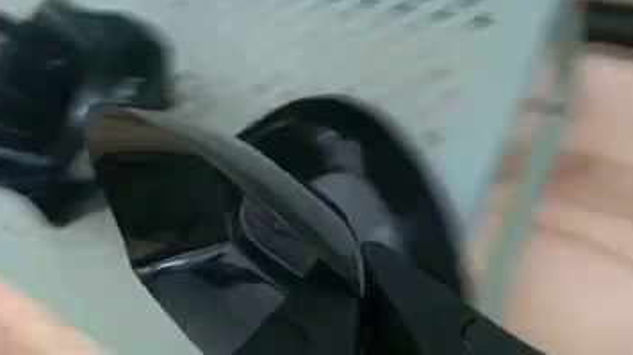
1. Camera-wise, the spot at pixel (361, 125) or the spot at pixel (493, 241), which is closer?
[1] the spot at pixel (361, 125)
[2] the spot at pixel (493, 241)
1
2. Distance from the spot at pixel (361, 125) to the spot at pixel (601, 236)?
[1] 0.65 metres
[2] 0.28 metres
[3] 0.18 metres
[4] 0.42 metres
3
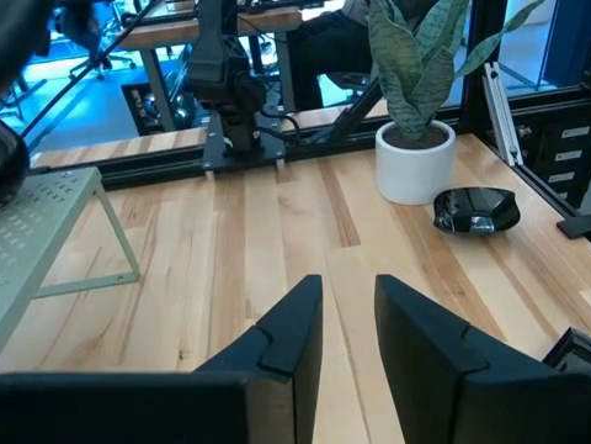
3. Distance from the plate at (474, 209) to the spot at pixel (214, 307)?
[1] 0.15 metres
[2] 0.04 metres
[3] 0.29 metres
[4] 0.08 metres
3
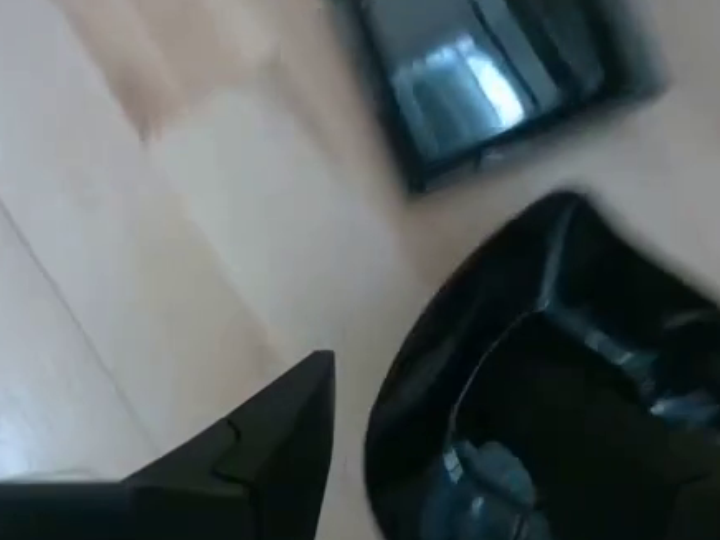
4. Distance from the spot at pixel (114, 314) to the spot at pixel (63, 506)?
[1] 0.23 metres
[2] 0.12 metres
2
